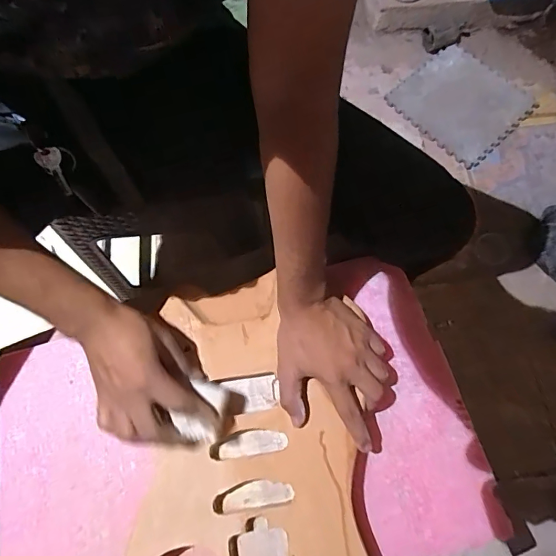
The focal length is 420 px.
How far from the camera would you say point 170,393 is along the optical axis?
1.364ft

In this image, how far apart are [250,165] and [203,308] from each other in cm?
18.7

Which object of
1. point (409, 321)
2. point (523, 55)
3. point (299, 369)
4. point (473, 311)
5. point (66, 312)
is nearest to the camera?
point (66, 312)

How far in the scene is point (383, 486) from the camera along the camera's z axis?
493 mm

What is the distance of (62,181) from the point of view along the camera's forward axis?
1.484ft

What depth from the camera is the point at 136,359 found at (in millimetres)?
418

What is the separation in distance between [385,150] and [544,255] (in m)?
0.698

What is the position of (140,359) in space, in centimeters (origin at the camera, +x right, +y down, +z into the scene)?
(-13.2, 7.5, 41.9)

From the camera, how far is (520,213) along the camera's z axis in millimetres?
997

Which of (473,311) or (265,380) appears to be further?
(473,311)

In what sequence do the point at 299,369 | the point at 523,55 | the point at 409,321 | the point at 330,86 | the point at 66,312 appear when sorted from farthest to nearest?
the point at 523,55, the point at 409,321, the point at 299,369, the point at 66,312, the point at 330,86

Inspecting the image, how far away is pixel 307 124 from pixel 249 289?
25.7 centimetres

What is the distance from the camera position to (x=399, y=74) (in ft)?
3.679

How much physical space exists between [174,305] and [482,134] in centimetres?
95.6

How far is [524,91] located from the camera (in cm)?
107.2

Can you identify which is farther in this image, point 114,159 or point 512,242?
point 512,242

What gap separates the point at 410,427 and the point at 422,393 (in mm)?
41

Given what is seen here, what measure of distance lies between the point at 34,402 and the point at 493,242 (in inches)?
37.88

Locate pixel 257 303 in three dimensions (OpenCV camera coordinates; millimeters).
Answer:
(-25, 28, 529)

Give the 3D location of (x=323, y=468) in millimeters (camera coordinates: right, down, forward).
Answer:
(48, 193, 460)

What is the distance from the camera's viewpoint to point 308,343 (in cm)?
45.9

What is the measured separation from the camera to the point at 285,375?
0.465 m

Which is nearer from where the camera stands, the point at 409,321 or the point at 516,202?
the point at 409,321
